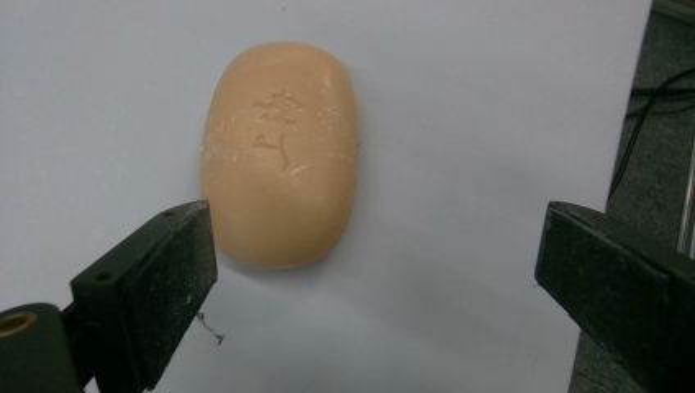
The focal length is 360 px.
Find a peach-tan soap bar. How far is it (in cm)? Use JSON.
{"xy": [279, 153], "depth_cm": 11.9}
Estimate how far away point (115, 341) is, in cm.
5.9
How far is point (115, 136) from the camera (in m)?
0.149
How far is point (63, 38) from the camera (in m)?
0.162
